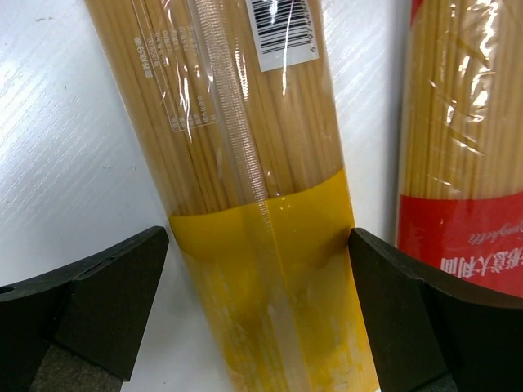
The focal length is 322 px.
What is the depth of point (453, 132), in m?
0.14
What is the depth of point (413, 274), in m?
0.09
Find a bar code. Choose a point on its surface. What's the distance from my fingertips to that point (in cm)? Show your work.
Where the fingertips would meet: at (256, 234), depth ≈ 14.9 cm
Bar code: at (282, 34), depth ≈ 10.7 cm
Forward = object depth − fingertip depth = 10.7 − 14.9 = -4.2 cm
Right of the fingertips ≈ 1.0 cm
Down from the fingertips ≈ -7.3 cm
Straight-line distance = √(forward² + right² + down²) = √((-4.2)² + 1.0² + (-7.3)²) = 8.5 cm
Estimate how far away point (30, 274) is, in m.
0.15
